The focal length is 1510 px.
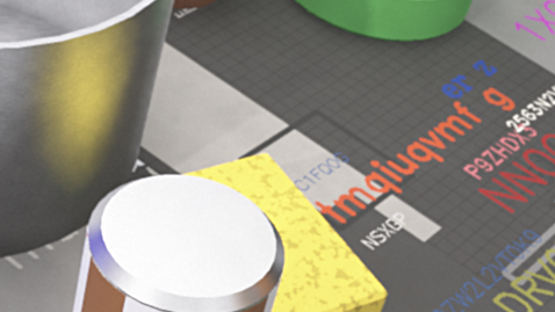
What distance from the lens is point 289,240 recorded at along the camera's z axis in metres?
0.64

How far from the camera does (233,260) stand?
0.49 metres

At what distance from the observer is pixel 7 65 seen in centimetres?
57.0

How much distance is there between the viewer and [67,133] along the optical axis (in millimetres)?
613

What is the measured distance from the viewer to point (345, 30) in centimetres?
82.7

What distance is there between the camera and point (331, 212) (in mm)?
708

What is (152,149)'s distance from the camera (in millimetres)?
717

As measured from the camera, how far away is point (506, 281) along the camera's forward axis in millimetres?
697

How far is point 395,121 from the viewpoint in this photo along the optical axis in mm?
774

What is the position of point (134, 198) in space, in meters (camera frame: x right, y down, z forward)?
(-0.048, 0.014, 0.504)
